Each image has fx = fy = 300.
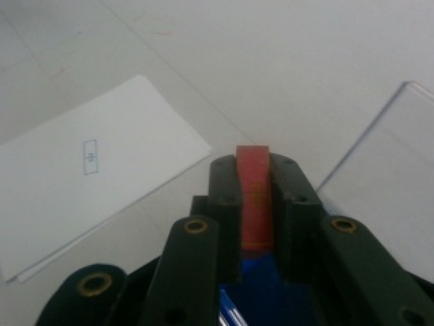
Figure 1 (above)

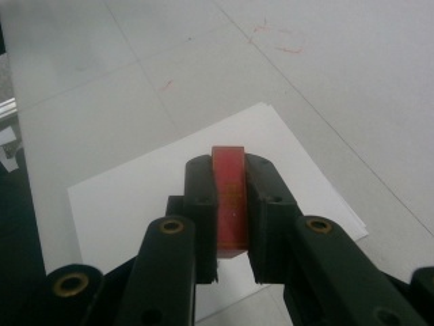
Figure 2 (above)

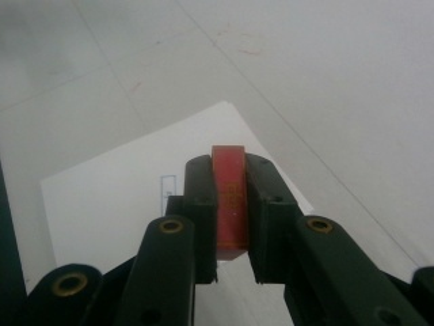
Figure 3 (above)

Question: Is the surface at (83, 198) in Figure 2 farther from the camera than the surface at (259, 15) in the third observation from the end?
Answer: Nope.

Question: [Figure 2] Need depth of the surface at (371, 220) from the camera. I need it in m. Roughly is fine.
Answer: 0.17

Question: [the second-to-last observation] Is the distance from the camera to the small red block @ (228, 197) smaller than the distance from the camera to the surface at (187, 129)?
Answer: Yep.

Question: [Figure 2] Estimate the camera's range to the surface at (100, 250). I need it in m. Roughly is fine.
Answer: 0.17

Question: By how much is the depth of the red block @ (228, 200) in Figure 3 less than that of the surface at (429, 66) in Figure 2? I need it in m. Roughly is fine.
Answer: 0.13

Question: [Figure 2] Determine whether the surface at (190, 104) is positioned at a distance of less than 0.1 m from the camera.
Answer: Nope.

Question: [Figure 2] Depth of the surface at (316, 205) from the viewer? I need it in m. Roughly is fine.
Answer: 0.17

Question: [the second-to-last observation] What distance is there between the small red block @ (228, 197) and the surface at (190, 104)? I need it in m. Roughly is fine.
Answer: 0.14

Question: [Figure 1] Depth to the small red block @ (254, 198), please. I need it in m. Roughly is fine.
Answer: 0.09

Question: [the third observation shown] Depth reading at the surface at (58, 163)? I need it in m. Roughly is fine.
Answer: 0.21

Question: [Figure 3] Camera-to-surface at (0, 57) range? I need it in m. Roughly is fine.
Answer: 0.27

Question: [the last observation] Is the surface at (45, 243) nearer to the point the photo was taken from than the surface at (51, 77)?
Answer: Yep.

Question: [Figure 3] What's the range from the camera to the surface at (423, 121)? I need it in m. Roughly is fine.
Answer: 0.22

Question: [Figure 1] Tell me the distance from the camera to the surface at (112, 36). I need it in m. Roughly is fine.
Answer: 0.30

